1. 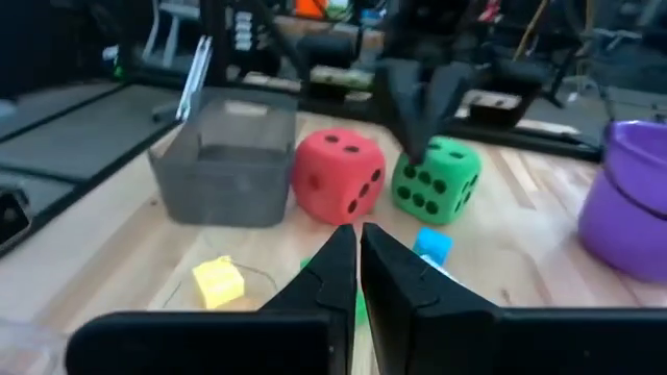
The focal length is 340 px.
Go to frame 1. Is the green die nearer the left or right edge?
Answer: right
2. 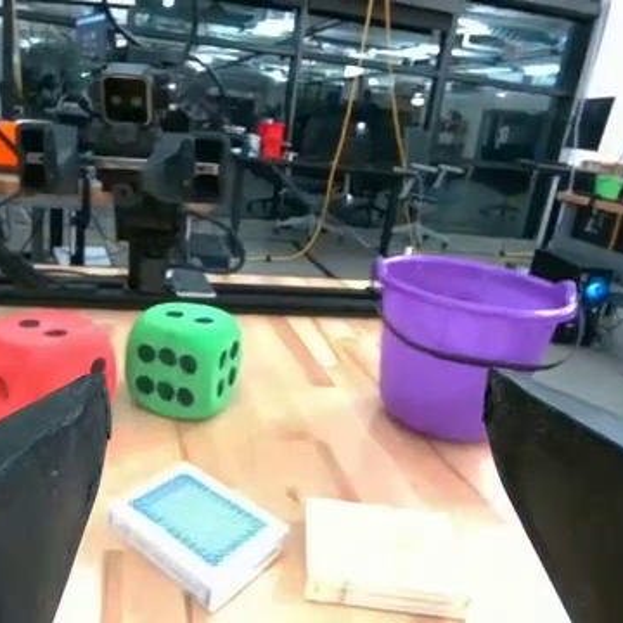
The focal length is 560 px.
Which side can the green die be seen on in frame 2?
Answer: left
